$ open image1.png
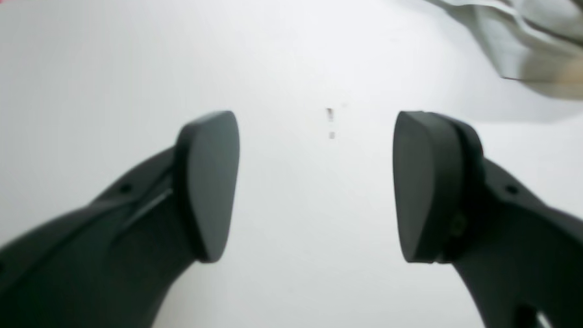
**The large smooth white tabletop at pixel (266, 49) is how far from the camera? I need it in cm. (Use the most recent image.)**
25.9

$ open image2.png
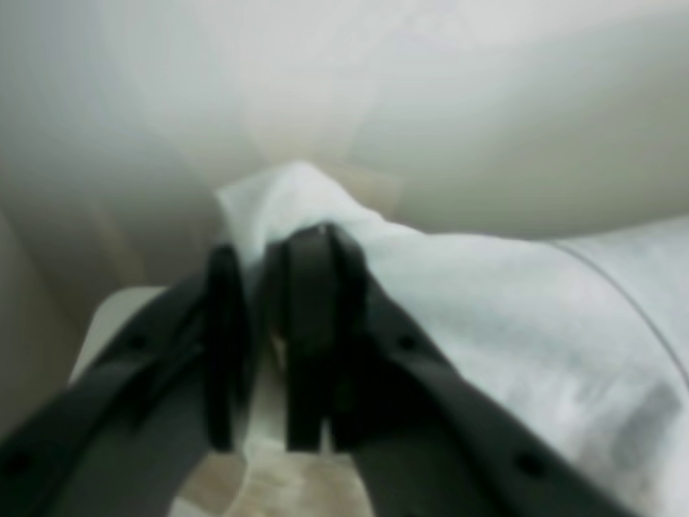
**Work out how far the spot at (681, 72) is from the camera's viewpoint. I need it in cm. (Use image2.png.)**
60.3

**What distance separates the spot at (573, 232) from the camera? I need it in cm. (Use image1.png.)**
5.7

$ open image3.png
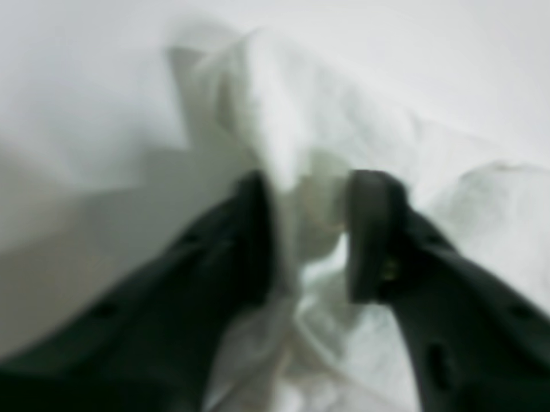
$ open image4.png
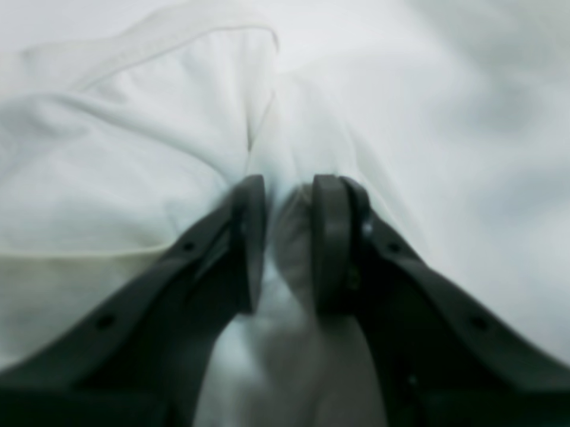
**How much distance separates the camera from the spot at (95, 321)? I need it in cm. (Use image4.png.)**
6.1

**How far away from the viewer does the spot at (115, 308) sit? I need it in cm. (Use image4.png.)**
6.4

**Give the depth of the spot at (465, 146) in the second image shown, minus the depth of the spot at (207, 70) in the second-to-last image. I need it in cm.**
57.1

